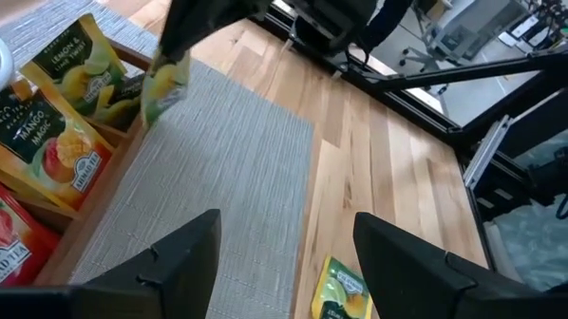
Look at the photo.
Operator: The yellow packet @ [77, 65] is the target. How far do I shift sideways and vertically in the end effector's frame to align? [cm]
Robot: Left: 16.0 centimeters, up: 5.4 centimeters
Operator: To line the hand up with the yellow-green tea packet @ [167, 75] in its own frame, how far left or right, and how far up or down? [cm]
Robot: Left: 8.4 centimeters, up: 4.6 centimeters
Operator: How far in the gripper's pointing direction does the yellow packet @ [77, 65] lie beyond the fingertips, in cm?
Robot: 16.0 centimeters
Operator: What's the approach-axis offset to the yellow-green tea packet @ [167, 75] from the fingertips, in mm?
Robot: 144 millimeters
